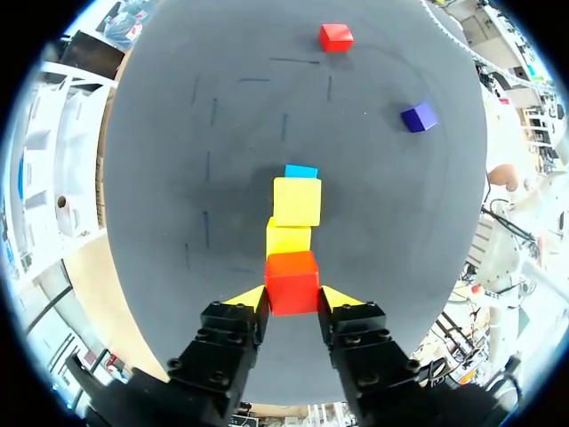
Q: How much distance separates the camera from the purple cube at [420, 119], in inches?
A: From the viewpoint of this photo, the purple cube at [420, 119] is 6in away.
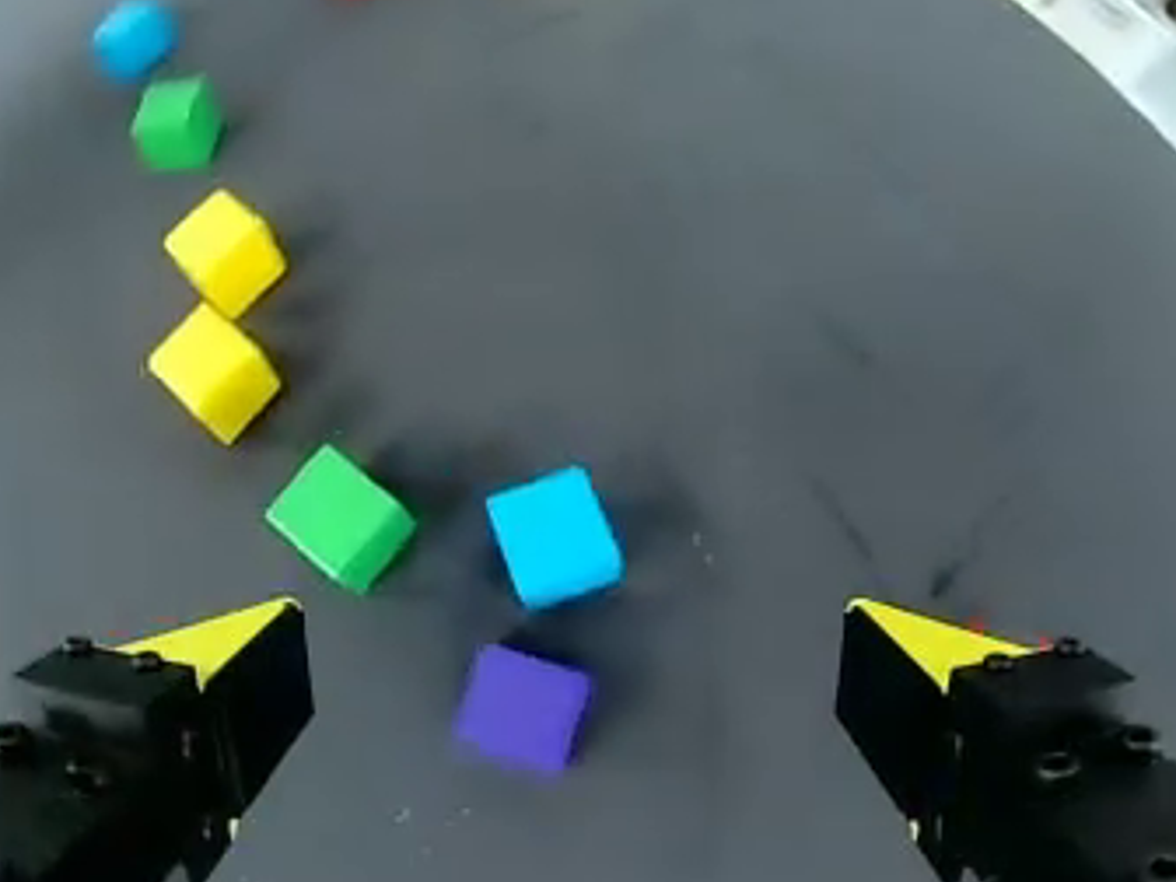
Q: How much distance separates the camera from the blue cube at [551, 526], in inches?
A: From the viewpoint of this photo, the blue cube at [551, 526] is 8in away.
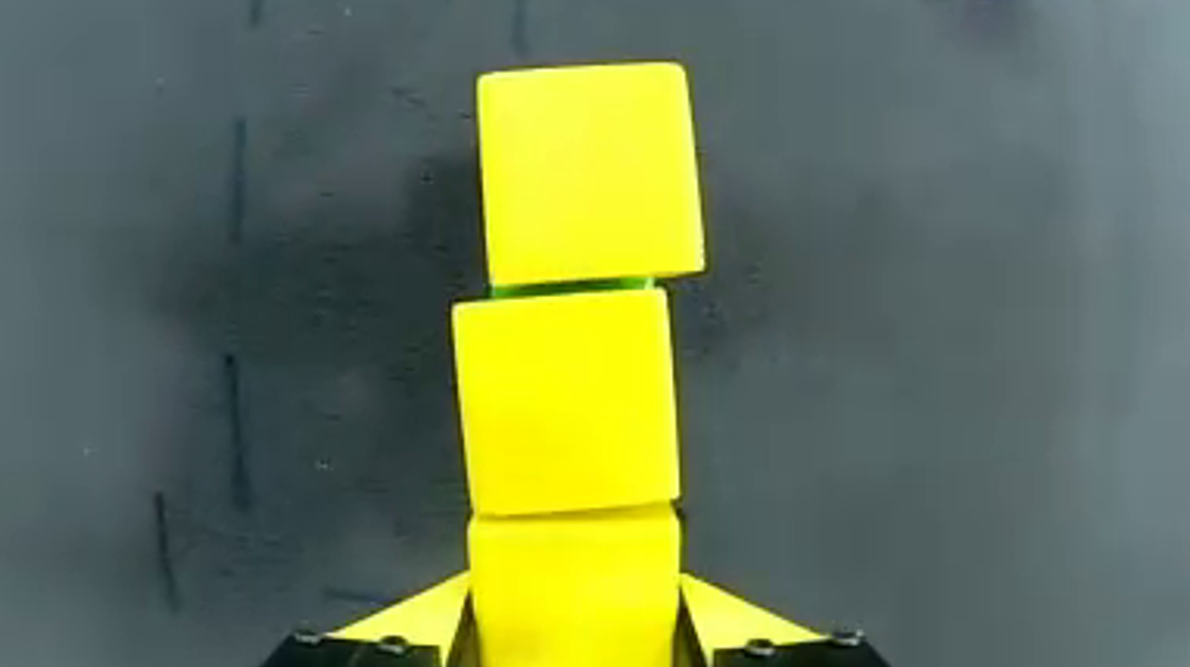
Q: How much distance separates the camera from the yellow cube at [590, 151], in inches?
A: From the viewpoint of this photo, the yellow cube at [590, 151] is 3in away.
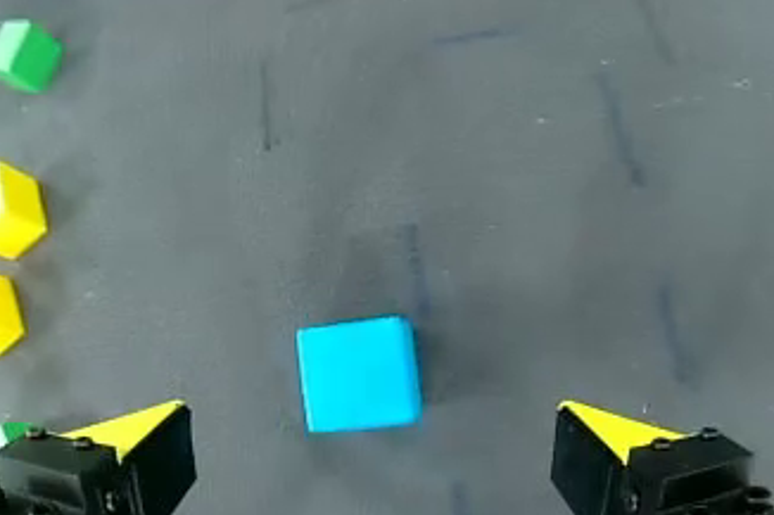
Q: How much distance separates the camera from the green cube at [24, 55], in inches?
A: From the viewpoint of this photo, the green cube at [24, 55] is 8in away.
